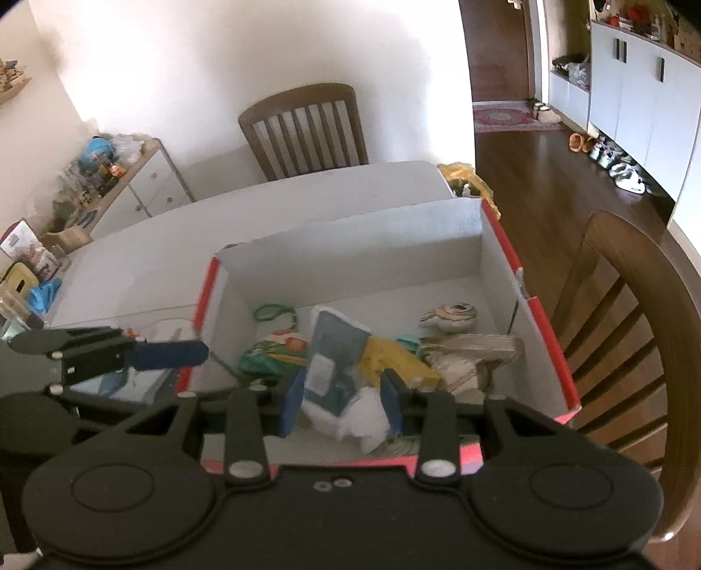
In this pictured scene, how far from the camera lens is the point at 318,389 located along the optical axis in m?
0.255

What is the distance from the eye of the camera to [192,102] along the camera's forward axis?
3.351 feet

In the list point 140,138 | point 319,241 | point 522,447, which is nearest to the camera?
point 522,447

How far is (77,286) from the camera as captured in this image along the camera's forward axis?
0.621 meters

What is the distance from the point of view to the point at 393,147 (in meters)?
1.205

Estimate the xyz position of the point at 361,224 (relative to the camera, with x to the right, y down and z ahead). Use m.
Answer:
(0.017, -0.071, 0.303)

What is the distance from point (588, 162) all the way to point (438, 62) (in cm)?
143.9

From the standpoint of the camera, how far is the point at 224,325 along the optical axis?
0.315 m

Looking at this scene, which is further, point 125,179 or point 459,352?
point 125,179

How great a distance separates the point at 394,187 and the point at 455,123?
0.866 m

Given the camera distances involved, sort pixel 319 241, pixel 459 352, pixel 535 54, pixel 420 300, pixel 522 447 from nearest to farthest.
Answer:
pixel 522 447
pixel 459 352
pixel 319 241
pixel 420 300
pixel 535 54

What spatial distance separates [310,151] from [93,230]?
85.4 cm

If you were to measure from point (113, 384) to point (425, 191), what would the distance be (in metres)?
0.563

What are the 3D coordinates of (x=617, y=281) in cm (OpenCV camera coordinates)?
(39.8, -2.7, 34.8)

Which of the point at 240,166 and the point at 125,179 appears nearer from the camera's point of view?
the point at 125,179

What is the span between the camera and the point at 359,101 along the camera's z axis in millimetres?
1056

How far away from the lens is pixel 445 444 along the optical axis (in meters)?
0.066

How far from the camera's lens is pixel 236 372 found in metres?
0.318

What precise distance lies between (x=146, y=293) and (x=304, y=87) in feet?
2.982

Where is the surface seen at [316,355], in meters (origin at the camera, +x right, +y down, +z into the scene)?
(-0.022, 0.046, 0.267)

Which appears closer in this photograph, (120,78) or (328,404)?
(328,404)

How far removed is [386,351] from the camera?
0.267m

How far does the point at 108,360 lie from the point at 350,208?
1.336 ft
